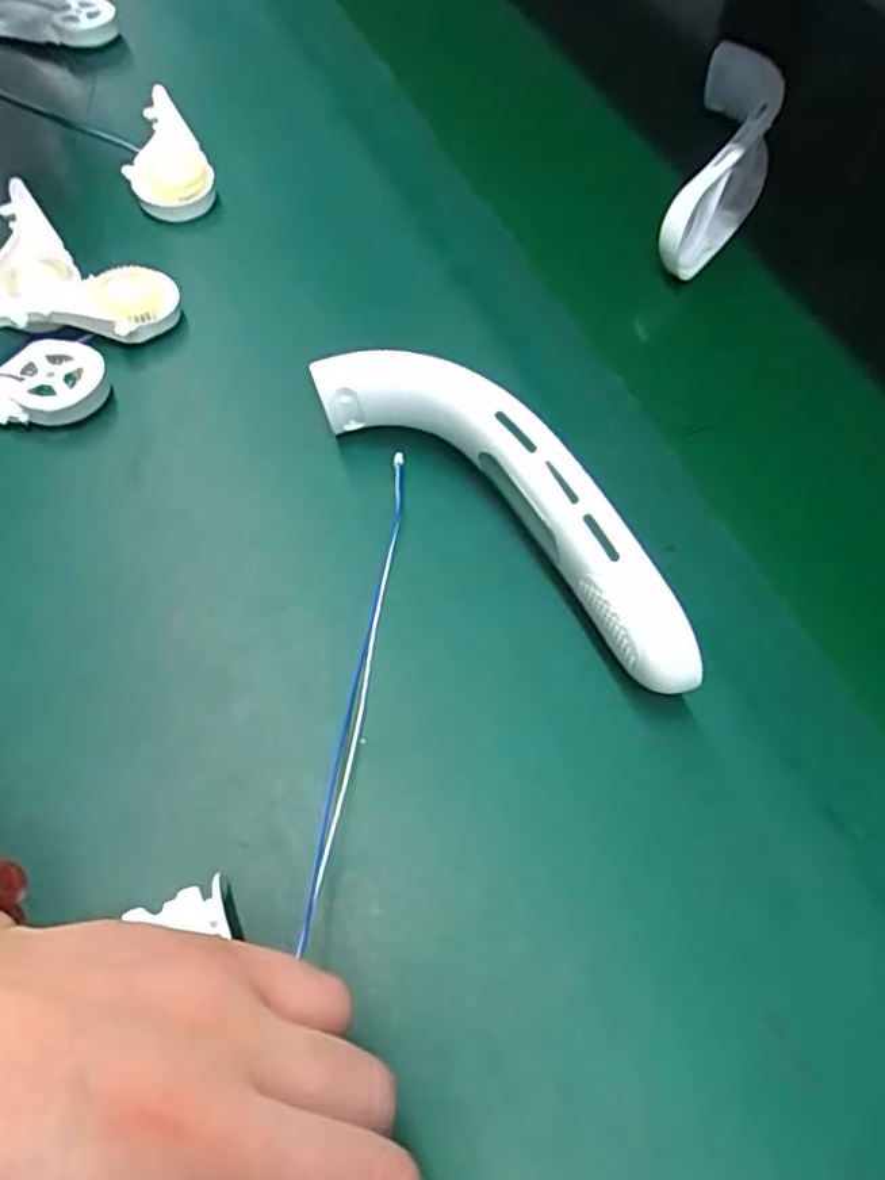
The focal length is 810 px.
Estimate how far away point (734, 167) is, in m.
0.461
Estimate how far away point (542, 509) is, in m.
0.308
